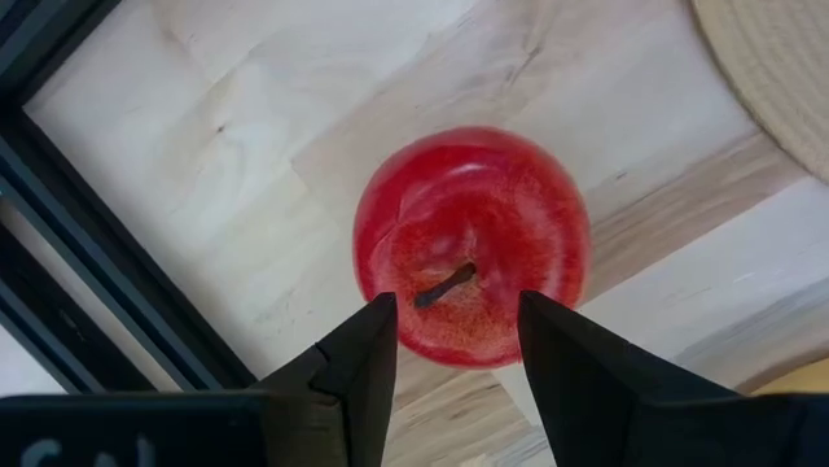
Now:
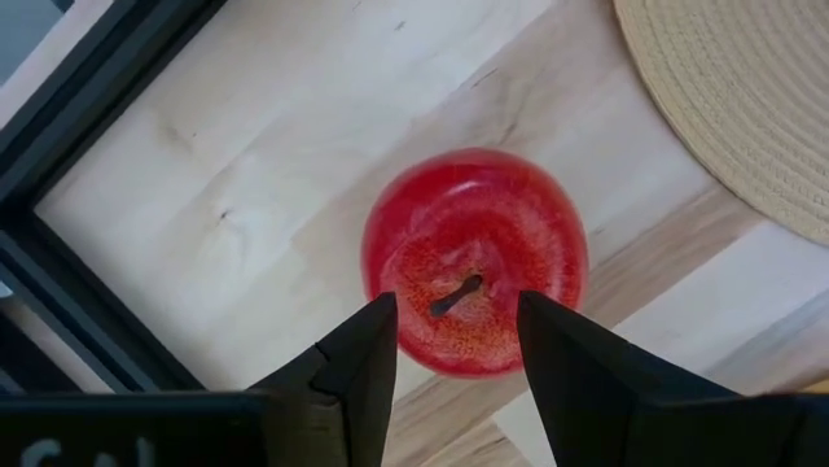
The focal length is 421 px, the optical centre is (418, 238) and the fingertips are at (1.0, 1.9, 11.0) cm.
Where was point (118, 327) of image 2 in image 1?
[108, 237]
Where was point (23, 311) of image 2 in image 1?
[12, 213]
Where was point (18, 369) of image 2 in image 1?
[14, 277]
